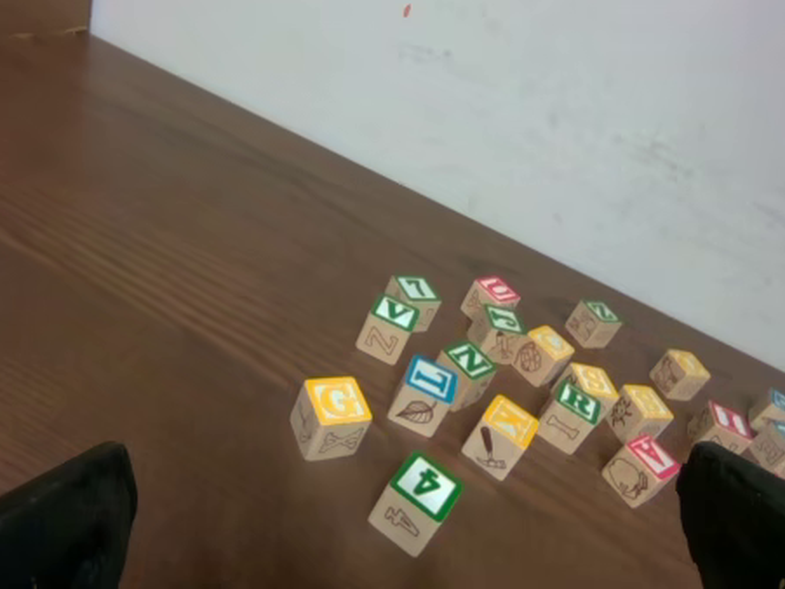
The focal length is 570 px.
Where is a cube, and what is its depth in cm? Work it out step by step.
Pixel: (423, 490)
Endpoints: (389, 537), (442, 468)
Apparent span = √((442 − 389)² + (537 − 468)²) = 87 px
Actual span ≈ 4.1 cm
Depth = focal length × actual span / apparent span = 570 × 4.1 / 87 = 26.9 cm
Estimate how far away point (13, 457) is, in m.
0.239
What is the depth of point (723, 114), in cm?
52.4
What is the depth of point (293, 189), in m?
0.528
